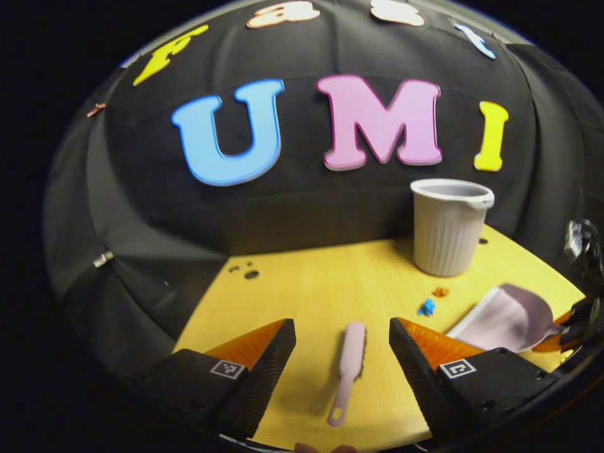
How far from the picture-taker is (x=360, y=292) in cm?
45.7

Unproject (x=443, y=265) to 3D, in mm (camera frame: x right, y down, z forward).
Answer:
(356, 114, 409)

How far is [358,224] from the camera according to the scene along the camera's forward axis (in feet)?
1.85

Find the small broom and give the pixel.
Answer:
(348,367)

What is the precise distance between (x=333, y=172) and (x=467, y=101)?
481 mm

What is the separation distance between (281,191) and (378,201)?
26.1 centimetres

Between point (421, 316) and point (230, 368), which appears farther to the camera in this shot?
point (421, 316)

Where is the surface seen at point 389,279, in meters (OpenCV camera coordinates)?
(0.227, 0.160, 0.475)

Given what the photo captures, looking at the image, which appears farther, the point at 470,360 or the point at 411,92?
the point at 411,92

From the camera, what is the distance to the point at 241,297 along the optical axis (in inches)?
20.65

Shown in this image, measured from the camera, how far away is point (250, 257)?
72.3cm

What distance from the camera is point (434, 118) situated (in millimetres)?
362

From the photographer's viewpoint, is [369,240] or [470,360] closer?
[470,360]

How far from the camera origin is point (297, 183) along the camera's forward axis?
0.50 m

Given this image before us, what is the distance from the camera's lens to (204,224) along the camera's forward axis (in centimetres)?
56.9

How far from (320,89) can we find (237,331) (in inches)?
26.22

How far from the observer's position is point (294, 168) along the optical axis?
0.47 meters

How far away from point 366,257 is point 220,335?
491mm
